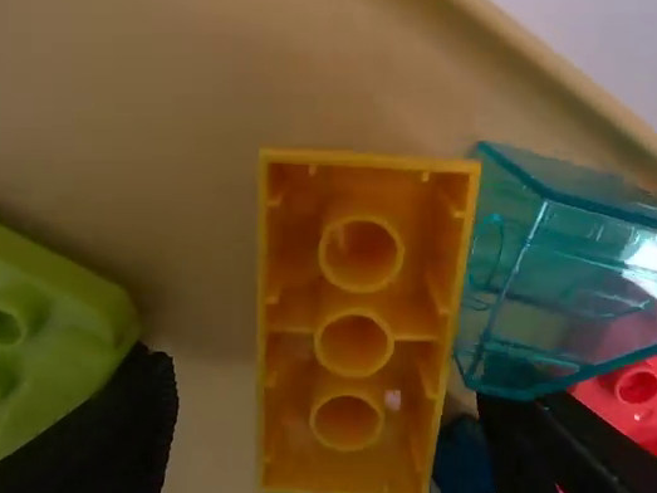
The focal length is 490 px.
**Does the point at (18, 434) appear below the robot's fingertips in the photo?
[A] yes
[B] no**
A

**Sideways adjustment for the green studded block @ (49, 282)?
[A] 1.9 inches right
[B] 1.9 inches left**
B

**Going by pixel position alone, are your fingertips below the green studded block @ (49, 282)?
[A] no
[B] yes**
B

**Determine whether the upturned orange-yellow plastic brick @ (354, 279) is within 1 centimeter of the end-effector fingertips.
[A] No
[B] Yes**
A

